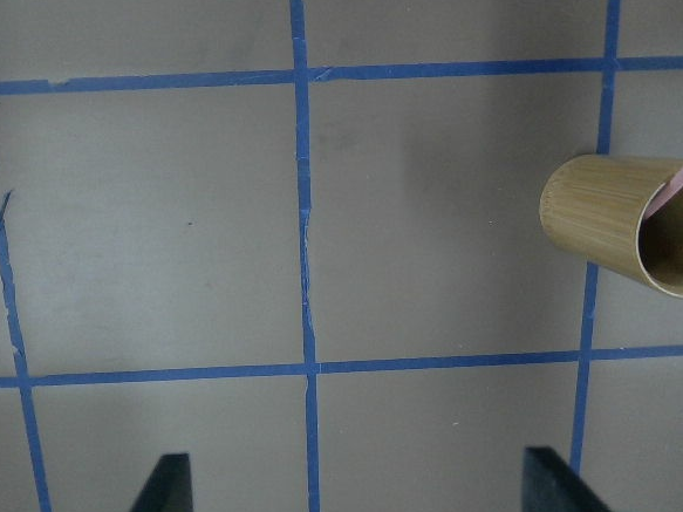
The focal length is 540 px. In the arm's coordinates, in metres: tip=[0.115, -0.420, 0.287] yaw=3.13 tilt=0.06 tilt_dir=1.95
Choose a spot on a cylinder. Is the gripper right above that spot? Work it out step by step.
Cylinder: at (595, 200)
Where the gripper would land: (319, 275)
Offset right in the picture ≈ 0.183 m
Offset up in the picture ≈ 0.061 m
Picture right, in the arm's axes = (cos(yaw), sin(yaw)) = (cos(3.13), sin(3.13)) = (-1.000, 0.012)
Picture up, in the arm's axes = (-sin(yaw), cos(yaw)) = (-0.012, -1.000)
Move = offset right × picture right + offset up × picture up = 0.183 × (-1.000, 0.012) + 0.061 × (-0.012, -1.000) = (-0.184, -0.059) m
Target = tip + move = (0.115, -0.420) + (-0.184, -0.059) = (-0.069, -0.479) m
Length of the move = √((-0.184)² + (-0.059)²) = 0.193 m
Lined up (within 0.02 m)? 0.193 ≥ 0.02, so no
